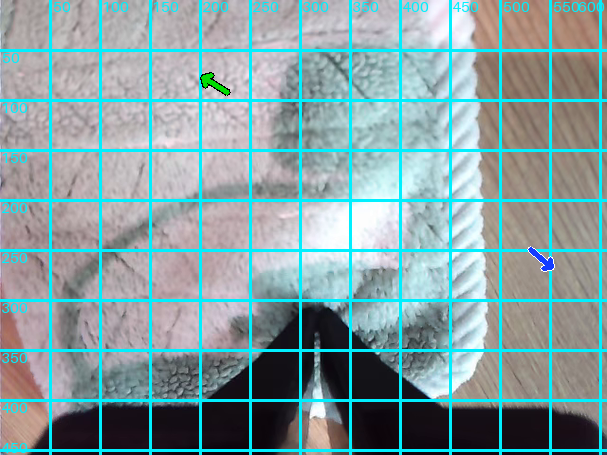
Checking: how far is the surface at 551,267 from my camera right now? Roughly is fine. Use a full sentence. The surface at 551,267 has a depth from the camera of 13 centimeters.
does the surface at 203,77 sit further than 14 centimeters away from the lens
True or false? false
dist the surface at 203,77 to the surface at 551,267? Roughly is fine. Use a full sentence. The surface at 203,77 and the surface at 551,267 are 12 centimeters apart.
